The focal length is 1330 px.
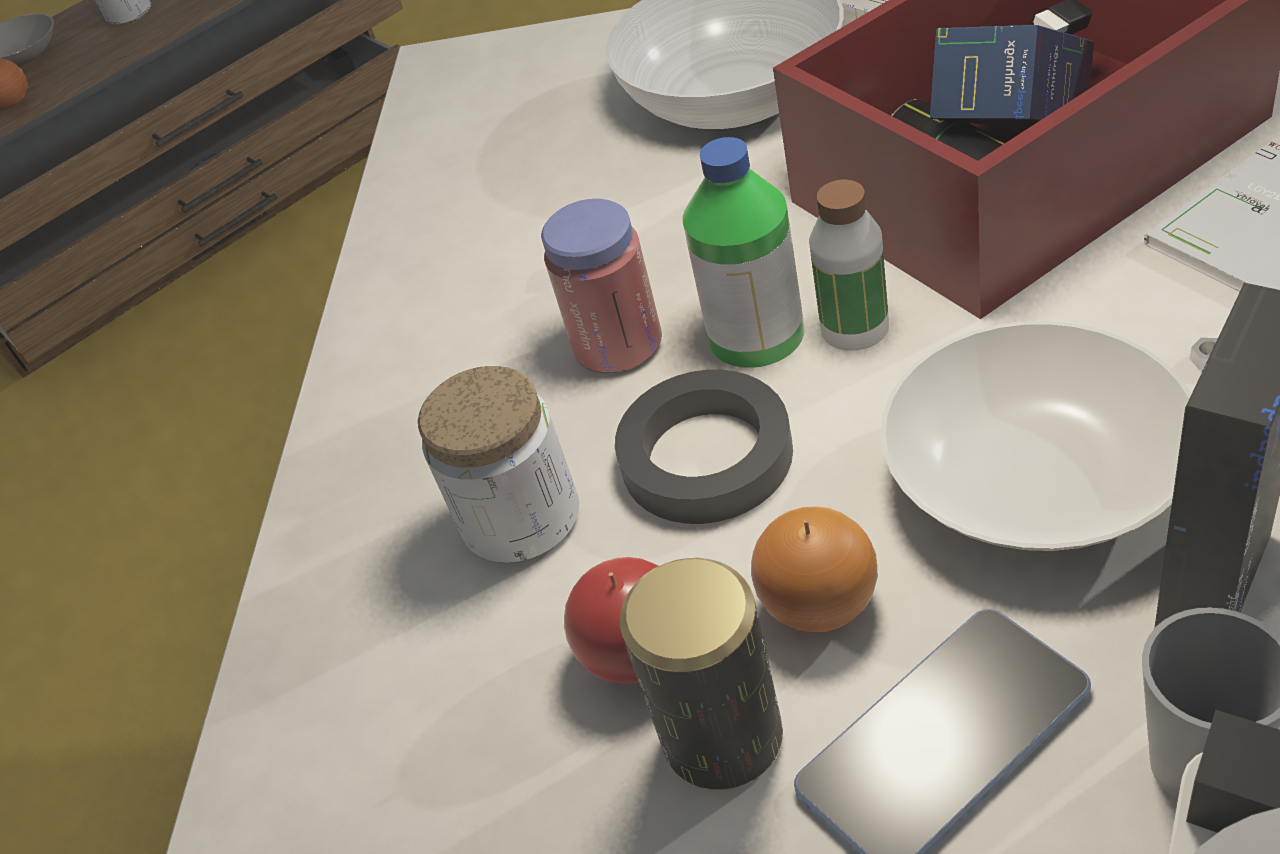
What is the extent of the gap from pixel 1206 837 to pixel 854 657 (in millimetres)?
300

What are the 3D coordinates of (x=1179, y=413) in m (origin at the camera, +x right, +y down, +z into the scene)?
(0.314, -0.008, 0.776)

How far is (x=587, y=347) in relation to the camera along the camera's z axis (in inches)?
36.27

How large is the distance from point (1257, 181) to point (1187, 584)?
0.393m

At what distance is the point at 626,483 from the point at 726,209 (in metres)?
0.185

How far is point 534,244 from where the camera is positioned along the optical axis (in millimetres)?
1063

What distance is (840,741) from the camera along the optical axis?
0.700 m

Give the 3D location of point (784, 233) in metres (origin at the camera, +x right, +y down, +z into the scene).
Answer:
(0.093, -0.124, 0.856)

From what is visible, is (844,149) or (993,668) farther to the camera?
(844,149)

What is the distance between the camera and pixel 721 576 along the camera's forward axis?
0.646 meters

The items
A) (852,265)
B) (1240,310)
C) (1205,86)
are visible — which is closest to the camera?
(1240,310)

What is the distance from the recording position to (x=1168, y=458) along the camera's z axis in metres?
0.768

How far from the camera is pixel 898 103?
3.384 feet

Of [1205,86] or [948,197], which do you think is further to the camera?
[1205,86]

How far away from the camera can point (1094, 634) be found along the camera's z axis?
724mm

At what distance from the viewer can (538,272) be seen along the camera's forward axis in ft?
3.401

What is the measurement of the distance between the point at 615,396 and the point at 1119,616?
1.193 ft
